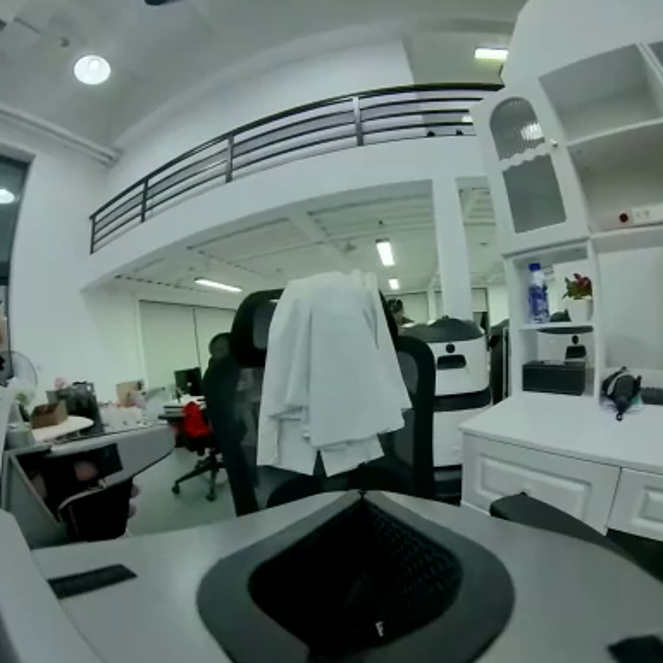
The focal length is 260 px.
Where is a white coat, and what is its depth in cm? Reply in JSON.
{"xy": [331, 372], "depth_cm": 47.9}
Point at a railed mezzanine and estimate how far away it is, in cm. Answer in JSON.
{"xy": [286, 142], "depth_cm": 226.4}
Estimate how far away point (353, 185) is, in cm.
209.6
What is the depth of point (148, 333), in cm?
409.9
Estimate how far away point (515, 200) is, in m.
0.753
